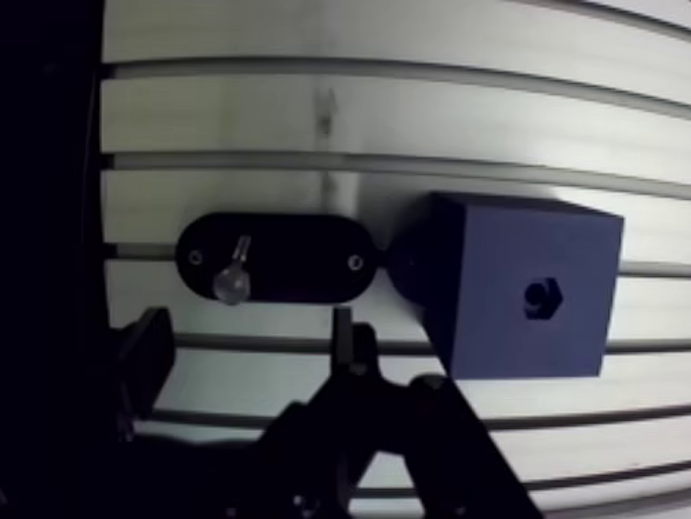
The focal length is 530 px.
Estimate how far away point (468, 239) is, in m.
0.20
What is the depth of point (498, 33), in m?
0.25
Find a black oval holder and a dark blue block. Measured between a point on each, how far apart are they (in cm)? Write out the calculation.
Black oval holder: at (313, 261), depth ≈ 26.6 cm
Dark blue block: at (526, 251), depth ≈ 20.7 cm
Difference across the image ≈ 9.0 cm
Depth difference = 26.6 − 20.7 = 5.9 cm
Total distance = √(difference across the image² + depth difference²) = √(9.0² + 5.9²) = 10.8 cm
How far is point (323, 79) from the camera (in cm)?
25.6
